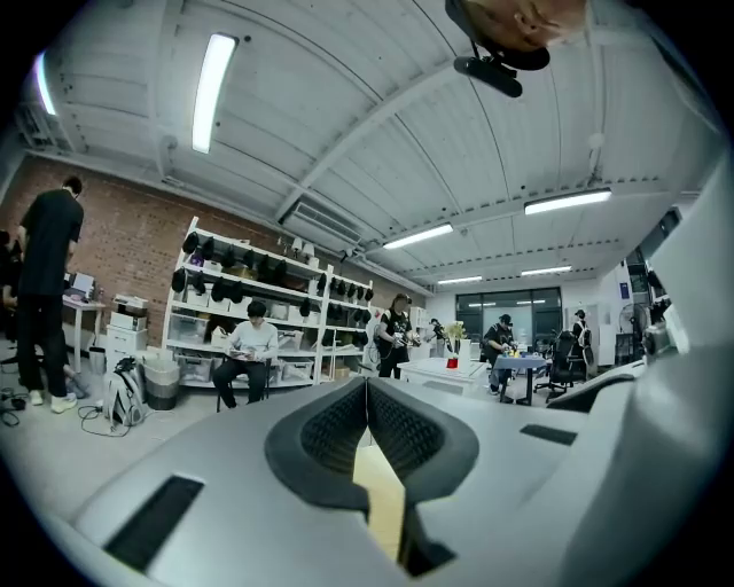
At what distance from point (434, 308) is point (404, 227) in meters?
3.168

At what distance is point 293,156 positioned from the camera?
169.0 centimetres

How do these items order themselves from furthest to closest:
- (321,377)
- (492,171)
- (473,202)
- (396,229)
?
(396,229), (321,377), (473,202), (492,171)

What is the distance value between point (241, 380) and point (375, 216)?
313.0cm

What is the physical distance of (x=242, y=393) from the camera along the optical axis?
1.730 m

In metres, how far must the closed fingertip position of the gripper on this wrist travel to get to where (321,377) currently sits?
2.867

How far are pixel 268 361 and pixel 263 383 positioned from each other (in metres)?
0.312

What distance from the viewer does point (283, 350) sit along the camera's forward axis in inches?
85.86

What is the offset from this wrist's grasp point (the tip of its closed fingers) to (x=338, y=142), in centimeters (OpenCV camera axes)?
(-26.4, -155.6, 127.8)

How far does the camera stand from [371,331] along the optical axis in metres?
3.458

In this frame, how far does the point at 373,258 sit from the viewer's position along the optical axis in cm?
453.7

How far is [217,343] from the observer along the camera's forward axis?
5.216 ft

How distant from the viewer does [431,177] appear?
73.54 inches

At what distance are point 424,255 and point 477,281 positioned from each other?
199.3cm

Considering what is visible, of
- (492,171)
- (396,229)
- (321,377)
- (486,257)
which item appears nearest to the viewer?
(492,171)

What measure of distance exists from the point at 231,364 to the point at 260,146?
2.411 m

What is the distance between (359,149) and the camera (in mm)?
1603

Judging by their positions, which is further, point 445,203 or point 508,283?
point 508,283

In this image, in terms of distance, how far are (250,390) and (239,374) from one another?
0.679 feet

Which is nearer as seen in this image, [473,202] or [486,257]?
[473,202]

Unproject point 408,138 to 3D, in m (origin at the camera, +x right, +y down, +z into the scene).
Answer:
(0.453, -1.602, 1.395)

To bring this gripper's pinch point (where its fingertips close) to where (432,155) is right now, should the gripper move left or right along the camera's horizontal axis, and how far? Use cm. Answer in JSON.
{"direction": "right", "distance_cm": 75.2}

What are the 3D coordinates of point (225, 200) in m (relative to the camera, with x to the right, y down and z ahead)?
(-2.144, -1.446, 2.044)

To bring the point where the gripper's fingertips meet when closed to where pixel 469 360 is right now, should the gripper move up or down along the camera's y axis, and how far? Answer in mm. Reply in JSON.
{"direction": "down", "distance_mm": 426}

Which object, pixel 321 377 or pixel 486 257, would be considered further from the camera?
pixel 486 257

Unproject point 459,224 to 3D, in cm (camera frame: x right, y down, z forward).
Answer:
(147.4, -108.8, 239.8)

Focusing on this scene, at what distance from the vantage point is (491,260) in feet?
11.821
